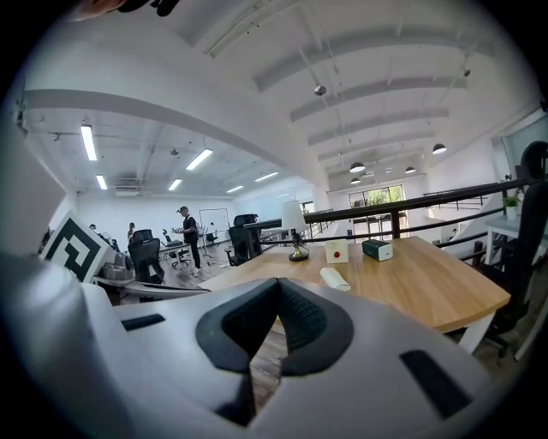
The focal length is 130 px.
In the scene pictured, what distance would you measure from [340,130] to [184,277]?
6251mm

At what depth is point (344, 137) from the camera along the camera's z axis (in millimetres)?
3753

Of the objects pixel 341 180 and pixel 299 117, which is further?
pixel 341 180

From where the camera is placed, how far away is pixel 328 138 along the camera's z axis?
383.1cm

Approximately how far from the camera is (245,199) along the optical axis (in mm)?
6199

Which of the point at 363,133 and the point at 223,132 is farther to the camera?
the point at 363,133

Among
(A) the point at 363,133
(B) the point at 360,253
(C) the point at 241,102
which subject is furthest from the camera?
(A) the point at 363,133

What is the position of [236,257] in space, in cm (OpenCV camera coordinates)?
(-61.1, 63.4, 193.4)

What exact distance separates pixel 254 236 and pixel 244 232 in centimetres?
31.0

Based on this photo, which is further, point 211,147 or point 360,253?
point 211,147

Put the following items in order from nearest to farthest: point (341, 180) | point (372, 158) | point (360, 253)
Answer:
point (360, 253) → point (372, 158) → point (341, 180)

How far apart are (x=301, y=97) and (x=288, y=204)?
3.34m

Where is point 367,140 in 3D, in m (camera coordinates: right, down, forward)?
(3.358, -2.812, 3.724)

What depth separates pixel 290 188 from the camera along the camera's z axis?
19.425ft

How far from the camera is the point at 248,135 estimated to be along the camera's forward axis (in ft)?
5.76

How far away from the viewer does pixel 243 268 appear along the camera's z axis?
786mm

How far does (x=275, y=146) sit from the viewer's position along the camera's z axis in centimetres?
241.2

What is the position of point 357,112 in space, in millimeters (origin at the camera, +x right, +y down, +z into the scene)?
(2322, -2969, 2713)

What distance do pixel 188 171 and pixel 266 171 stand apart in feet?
10.73

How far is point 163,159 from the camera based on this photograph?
3384 mm

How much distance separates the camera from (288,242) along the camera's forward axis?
4.451 feet

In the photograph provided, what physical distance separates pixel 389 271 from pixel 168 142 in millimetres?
4899

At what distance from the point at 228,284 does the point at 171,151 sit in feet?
11.05
